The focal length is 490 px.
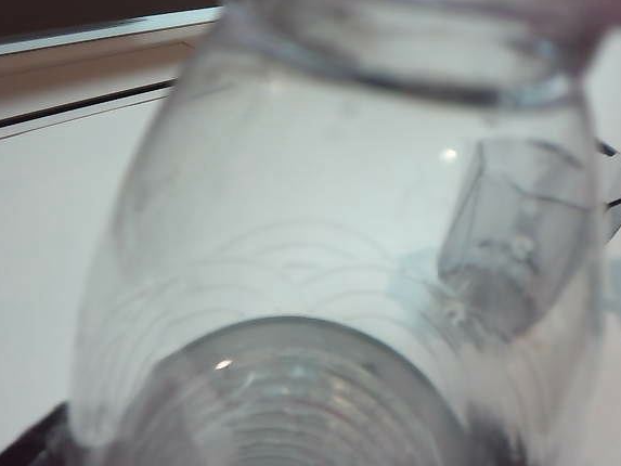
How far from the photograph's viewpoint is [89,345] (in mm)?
249

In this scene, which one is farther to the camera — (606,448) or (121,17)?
(121,17)

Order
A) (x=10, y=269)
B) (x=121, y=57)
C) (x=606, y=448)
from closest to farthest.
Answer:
(x=606, y=448), (x=10, y=269), (x=121, y=57)

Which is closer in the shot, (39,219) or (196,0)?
(39,219)

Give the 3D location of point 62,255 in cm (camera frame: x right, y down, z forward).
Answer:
(-14.6, 1.3, 29.4)

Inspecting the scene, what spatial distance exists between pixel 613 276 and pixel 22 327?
366 millimetres

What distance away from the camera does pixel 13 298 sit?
265 millimetres

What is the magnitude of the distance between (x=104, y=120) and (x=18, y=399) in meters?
0.265

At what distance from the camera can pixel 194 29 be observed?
2.041 feet

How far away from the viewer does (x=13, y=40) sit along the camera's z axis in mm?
488

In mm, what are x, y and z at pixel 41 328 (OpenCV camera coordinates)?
(-136, 48, 252)

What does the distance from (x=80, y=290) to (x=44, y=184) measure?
0.112m

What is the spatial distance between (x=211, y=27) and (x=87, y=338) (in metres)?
0.478

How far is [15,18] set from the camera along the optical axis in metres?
0.467

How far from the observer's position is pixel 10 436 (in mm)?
209

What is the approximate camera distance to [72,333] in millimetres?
253

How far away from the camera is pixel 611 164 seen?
0.256m

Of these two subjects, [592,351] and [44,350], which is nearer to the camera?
[44,350]

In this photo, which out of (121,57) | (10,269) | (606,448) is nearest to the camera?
(606,448)

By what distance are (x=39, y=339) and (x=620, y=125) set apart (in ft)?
1.959

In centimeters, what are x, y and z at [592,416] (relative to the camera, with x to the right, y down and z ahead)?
(14.3, 9.3, 25.1)

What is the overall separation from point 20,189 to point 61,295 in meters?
0.110

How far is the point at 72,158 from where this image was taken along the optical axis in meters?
0.372
